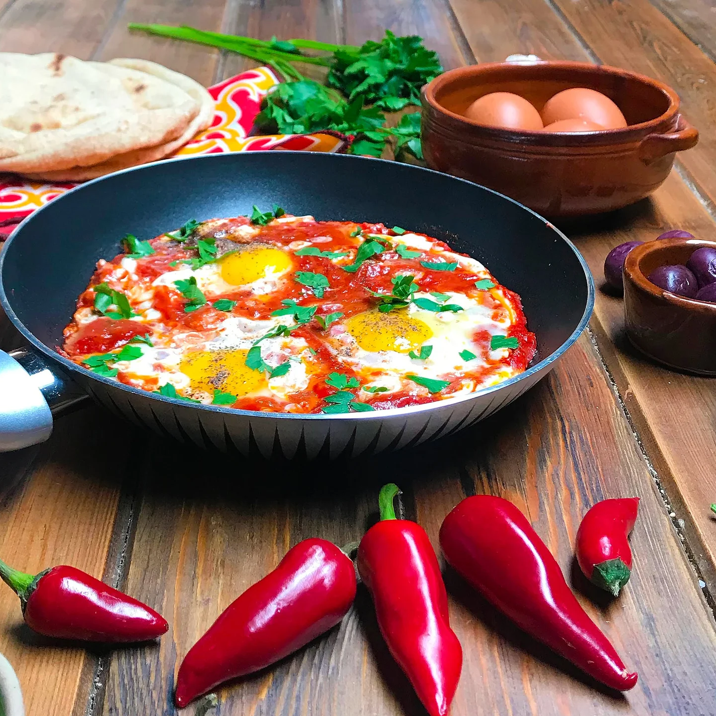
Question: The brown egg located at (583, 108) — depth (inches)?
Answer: 30.9 in

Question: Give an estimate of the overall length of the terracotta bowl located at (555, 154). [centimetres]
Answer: 14.9 cm

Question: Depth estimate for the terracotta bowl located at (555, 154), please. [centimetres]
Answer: 73.6 cm

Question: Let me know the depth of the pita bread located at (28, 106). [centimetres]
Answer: 84.1 cm

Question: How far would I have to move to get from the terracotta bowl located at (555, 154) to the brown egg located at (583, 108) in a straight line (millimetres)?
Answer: 68 mm

